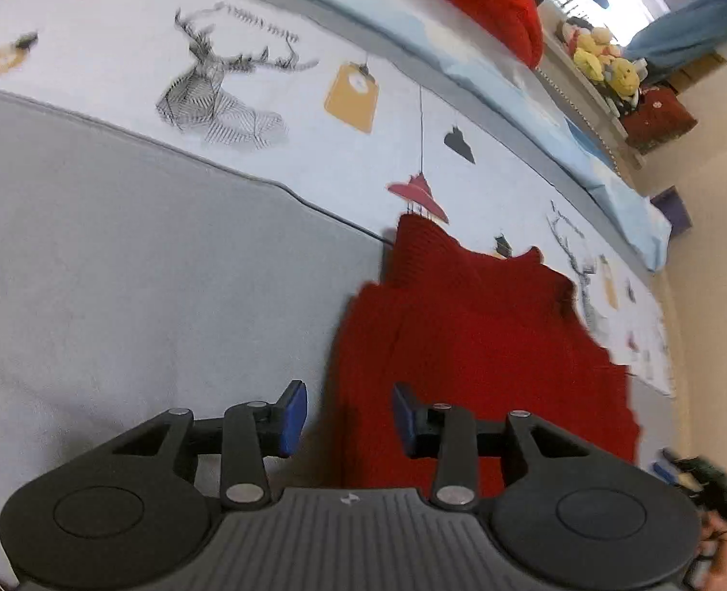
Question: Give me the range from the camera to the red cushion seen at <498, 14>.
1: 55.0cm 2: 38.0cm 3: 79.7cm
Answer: 1

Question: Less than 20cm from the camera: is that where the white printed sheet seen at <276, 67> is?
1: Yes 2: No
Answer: 2

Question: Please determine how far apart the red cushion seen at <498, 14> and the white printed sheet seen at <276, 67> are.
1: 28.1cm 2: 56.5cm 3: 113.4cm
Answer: 2

